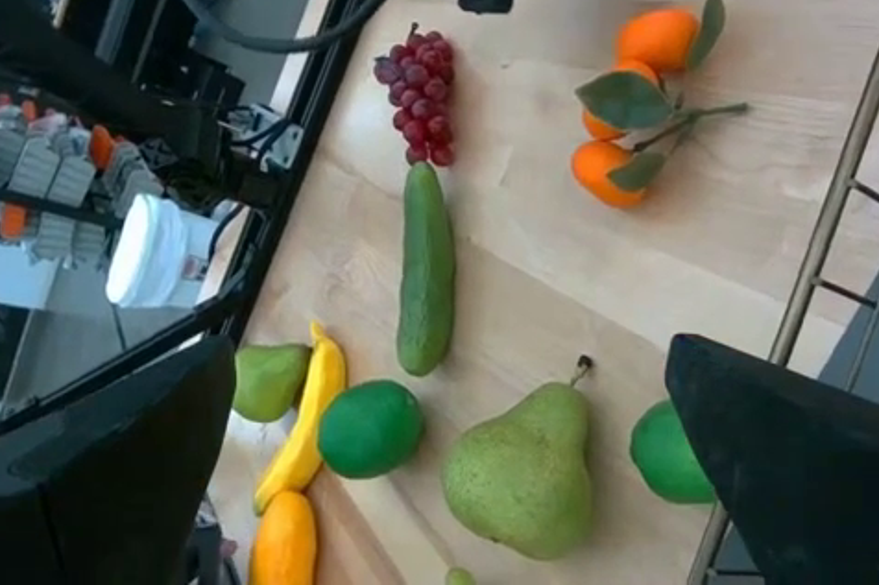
Measured in real life, the narrower of the orange fruit @ (x=658, y=34) and the light green fruit @ (x=514, y=465) is the orange fruit.
direction to move the yellow banana to reach the light green fruit @ (x=514, y=465), left or right: right
Measured along the camera's axes, the move that sends the light green fruit @ (x=514, y=465) to where the orange fruit @ (x=658, y=34) is comes to 8.1 centimeters right, 22.2 centimeters up and 2.0 centimeters forward.
toward the yellow banana, the camera-relative depth direction for the orange fruit @ (x=658, y=34): farther
In image terms, the vertical direction the yellow banana must move to reach the orange fruit @ (x=658, y=34) is up.
